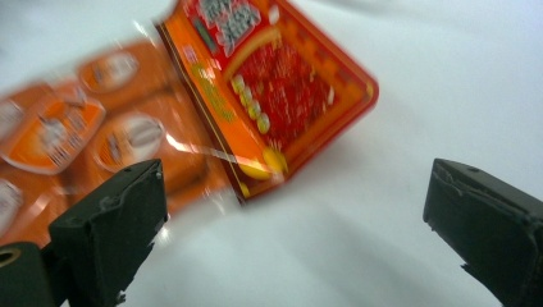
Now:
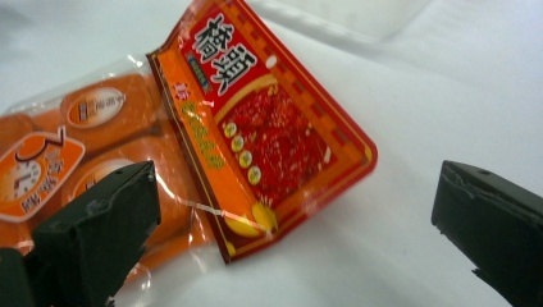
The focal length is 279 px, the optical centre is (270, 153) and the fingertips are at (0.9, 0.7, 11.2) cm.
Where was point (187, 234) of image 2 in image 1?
[204, 181]
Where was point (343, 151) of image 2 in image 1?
[346, 91]
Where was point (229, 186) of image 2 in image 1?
[241, 136]
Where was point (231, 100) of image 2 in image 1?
[238, 59]
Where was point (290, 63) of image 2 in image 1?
[292, 16]
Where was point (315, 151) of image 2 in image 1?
[319, 95]
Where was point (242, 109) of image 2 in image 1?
[249, 66]
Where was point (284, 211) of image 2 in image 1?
[293, 153]
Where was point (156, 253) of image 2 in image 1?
[176, 198]
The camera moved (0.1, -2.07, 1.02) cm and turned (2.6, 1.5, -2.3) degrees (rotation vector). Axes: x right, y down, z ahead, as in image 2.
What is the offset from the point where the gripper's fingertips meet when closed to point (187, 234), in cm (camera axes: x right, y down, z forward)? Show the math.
In image 1: (204, 181)
Lens distortion: small
Without the rotation = (204, 181) rotated by (-2.6, -1.5, 2.3) degrees = (195, 191)
Shift in y = 191 − 234 = -43 px
Pixels from centre = 191 − 153 = 38 px
Depth = (focal length × move down − pixels from centre × move ahead) ÷ shift = (279 × (-2.07) − 38 × 1.02) ÷ (-43) = (-577.53 − 38.76) ÷ (-43) = -616.29 ÷ (-43) = 14.3 cm
Right of the camera = (x − centre x) × depth ÷ focal length = (187 − 270) × 14.3 ÷ 279 = -4.3 cm
Down from the camera = (y − centre y) × depth ÷ focal length = (234 − 153) × 14.3 ÷ 279 = 4.2 cm
From the fingertips = (right, down, depth) − fingertips = (-4.3, 4.2, 14.3) − (0.9, 0.7, 11.2) = (-5.2, 3.5, 3.1) cm
Between the fingers? no
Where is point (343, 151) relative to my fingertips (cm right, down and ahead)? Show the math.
In image 1: (346, 91)
Lens distortion: small
Without the rotation = (346, 91) rotated by (-2.6, -1.5, 2.3) degrees = (340, 107)
Shift in y = 107 − 151 = -44 px
Pixels from centre = 107 − 153 = -46 px
Depth = (focal length × move down − pixels from centre × move ahead) ÷ shift = (279 × (-2.07) − (-46) × 1.02) ÷ (-44) = (-577.53 − (-46.92)) ÷ (-44) = -530.61 ÷ (-44) = 12.1 cm
Right of the camera = (x − centre x) × depth ÷ focal length = (343 − 270) × 12.1 ÷ 279 = 3.2 cm
Down from the camera = (y − centre y) × depth ÷ focal length = (151 − 153) × 12.1 ÷ 279 = -0.1 cm
From the fingertips = (right, down, depth) − fingertips = (3.2, -0.1, 12.1) − (0.9, 0.7, 11.2) = (2.3, -0.8, 0.9) cm
Between the fingers? maybe
